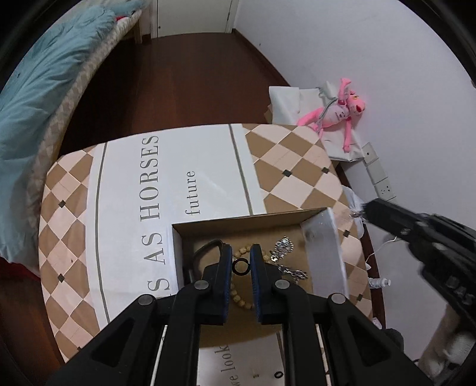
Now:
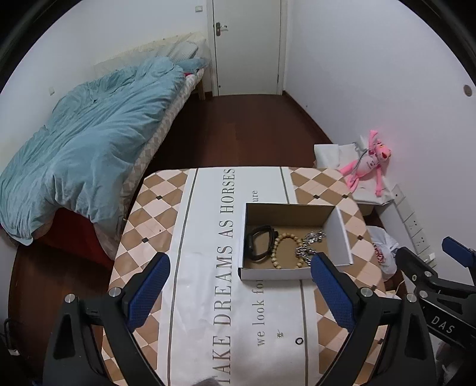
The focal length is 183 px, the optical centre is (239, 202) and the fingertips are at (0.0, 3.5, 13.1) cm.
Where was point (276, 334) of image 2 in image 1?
[251, 375]
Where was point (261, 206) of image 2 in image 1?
[201, 223]
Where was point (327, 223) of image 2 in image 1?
[309, 225]
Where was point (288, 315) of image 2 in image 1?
[262, 354]
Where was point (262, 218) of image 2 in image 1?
[206, 231]
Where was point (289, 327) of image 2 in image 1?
[264, 365]
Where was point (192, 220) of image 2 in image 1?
[104, 239]
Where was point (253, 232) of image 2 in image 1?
[195, 256]
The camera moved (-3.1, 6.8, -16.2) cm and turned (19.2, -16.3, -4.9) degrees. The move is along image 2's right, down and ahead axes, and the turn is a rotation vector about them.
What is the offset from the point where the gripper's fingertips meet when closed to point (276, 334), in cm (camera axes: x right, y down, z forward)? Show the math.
In image 1: (251, 375)
Lens distortion: too large to triangulate
Estimated depth ~ 23.3 cm
Right of the camera ~ 5.9 cm
Down from the camera ~ 21.3 cm
Offset = (right, down, depth) - fingertips = (5.9, 21.3, 23.3) - (0.0, 3.5, 13.1) = (5.9, 17.8, 10.2) cm
Between the fingers? no
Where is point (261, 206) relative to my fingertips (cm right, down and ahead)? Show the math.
In image 1: (201, 223)
Lens distortion: small
Corrected for the turn = (201, 223) rotated by (-19.2, 16.3, 4.9) degrees = (248, 288)
Shift in y = 288 - 206 = 82 px
Pixels from centre = 288 - 202 = 86 px
Depth = (focal length * move down - pixels from centre * move ahead) / shift = (183 * 6.8 - 86 * (-16.2)) / 82 = (1244.4 - (-1393.2)) / 82 = 2637.6 / 82 = 32.2 cm
Right of the camera = (x - centre x) * depth / focal length = (261 - 239) * 32.2 / 183 = 3.9 cm
Down from the camera = (y - centre y) * depth / focal length = (206 - 202) * 32.2 / 183 = 0.7 cm
Offset = (right, down, depth) - fingertips = (3.9, 0.7, 32.2) - (0.0, 3.5, 13.1) = (3.9, -2.8, 19.1) cm
Between the fingers? no
